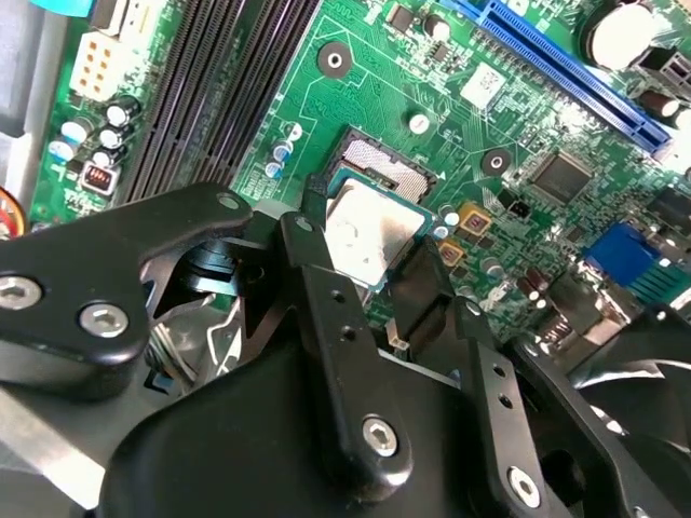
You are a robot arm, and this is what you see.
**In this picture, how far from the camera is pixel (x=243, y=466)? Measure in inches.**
approximately 2in

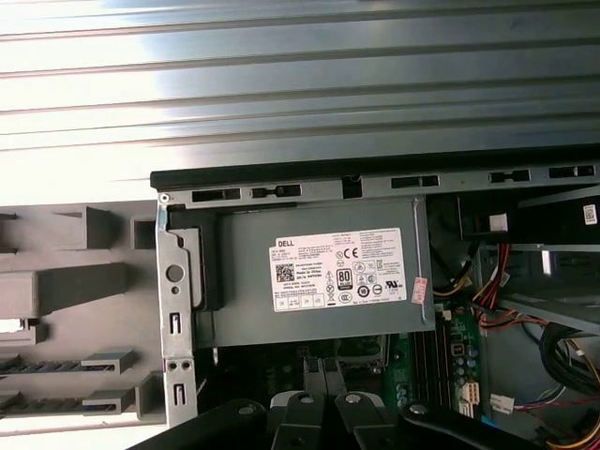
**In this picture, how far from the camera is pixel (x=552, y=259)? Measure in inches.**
approximately 14in

